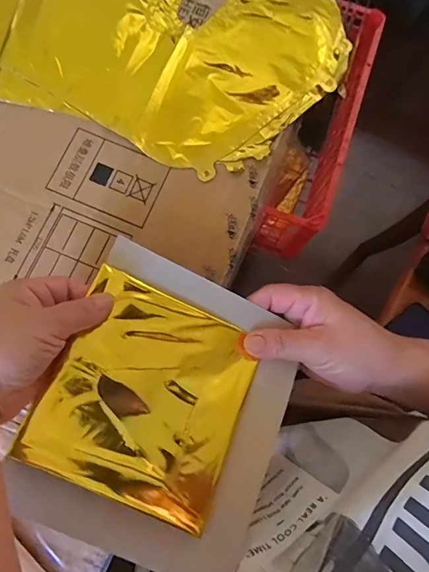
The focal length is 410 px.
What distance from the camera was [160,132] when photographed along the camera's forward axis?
369mm

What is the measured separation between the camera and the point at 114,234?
1.112 feet

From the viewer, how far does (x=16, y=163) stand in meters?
0.344

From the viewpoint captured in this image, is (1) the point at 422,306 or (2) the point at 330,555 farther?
(1) the point at 422,306

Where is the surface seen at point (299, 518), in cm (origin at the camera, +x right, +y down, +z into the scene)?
(6.0, 16.6, 28.9)

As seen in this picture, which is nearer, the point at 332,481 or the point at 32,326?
the point at 32,326

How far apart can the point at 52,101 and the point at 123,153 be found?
8.1cm

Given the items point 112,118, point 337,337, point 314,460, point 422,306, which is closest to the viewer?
point 337,337

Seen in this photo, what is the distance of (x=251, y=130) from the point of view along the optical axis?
38.2 centimetres

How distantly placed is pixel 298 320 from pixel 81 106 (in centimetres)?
26.8

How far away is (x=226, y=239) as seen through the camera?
35.5 centimetres

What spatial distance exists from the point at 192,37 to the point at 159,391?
335mm

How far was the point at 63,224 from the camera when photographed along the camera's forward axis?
336 millimetres

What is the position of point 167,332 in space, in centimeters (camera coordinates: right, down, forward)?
(-3.5, 3.5, 29.5)

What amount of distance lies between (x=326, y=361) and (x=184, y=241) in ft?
0.489

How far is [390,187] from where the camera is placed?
1.387 metres

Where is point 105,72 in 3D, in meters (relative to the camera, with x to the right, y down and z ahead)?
(-0.101, -0.194, 0.378)

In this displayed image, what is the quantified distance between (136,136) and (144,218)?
0.077 m

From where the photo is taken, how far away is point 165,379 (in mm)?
287

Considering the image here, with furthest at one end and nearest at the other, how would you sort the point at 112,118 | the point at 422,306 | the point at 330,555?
the point at 422,306 → the point at 112,118 → the point at 330,555

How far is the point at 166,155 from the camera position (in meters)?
0.366

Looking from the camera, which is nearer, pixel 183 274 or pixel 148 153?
pixel 183 274

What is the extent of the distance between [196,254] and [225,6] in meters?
0.257
